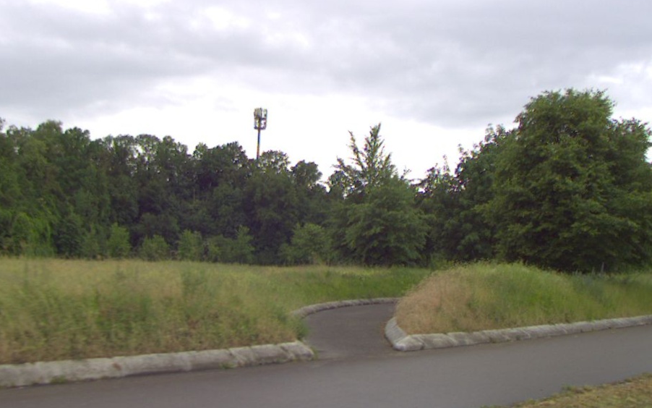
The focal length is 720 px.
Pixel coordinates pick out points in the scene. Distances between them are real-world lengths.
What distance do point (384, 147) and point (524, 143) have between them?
2376 cm

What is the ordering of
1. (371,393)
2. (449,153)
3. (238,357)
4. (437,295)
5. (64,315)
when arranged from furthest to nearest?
(449,153) > (437,295) > (238,357) > (64,315) > (371,393)

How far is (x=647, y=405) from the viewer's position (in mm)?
8295

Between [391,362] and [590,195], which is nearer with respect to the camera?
[391,362]

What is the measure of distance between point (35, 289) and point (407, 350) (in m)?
6.27

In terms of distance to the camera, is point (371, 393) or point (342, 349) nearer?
point (371, 393)

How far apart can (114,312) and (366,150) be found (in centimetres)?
4244

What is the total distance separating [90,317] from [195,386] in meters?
1.92

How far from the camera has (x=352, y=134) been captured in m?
51.5

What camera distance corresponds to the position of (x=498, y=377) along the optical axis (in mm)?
9707

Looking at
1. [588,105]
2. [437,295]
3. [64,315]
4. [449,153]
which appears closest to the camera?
[64,315]

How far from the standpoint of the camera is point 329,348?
12155 millimetres

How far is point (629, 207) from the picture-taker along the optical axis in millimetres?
26513

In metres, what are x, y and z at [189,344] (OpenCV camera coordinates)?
(-1.86, 1.84, 9.51)

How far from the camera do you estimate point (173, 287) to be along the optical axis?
10684 millimetres

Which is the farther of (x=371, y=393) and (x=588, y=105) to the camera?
(x=588, y=105)

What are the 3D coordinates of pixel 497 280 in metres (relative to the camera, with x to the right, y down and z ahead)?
(4.29, 1.90, 18.83)

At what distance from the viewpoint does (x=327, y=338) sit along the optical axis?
14.3 metres

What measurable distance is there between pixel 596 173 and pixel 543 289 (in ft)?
28.6

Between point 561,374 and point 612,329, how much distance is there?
30.7 feet

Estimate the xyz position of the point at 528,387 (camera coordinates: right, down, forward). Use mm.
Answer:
(2486, 2195, 9113)

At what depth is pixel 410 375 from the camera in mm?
9520

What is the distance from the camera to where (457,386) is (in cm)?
887
